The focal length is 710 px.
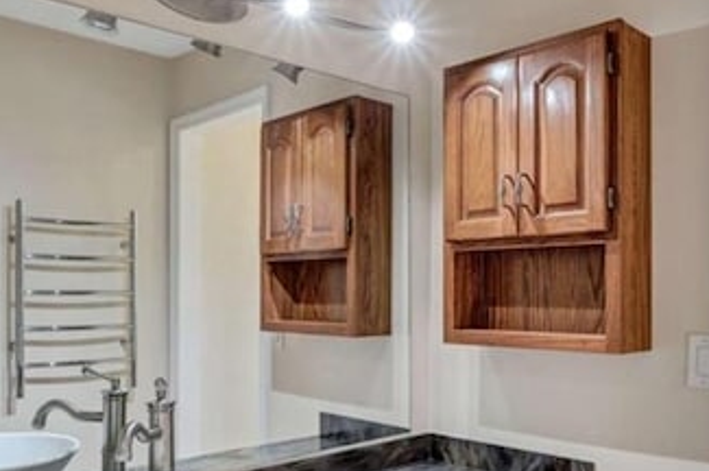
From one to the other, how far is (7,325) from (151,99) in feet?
1.99

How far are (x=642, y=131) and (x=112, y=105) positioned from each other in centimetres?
123

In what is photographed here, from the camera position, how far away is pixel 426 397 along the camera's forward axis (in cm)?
218

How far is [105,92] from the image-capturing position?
1.70 m

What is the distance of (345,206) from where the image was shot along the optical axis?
6.85ft

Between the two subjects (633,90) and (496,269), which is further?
(496,269)

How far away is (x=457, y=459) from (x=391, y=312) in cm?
49

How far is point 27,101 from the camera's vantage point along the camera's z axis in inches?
62.6

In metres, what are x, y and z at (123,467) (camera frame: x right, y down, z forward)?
(-0.50, 0.51, 1.57)

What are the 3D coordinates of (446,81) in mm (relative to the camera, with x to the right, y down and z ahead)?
(255, -411, 1985)

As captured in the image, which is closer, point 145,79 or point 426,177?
point 145,79

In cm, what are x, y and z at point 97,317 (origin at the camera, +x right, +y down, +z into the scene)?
(-57, 19, 163)

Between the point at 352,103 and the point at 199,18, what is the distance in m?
0.50

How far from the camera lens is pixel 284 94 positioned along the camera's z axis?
1978mm

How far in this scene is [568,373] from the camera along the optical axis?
1.84 metres

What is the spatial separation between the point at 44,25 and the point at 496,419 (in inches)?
58.1

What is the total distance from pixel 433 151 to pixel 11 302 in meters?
1.26

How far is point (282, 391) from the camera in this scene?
6.36 ft

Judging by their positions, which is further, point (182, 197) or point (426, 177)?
point (426, 177)

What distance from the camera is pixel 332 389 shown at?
203 cm

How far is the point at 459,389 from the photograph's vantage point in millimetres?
2104
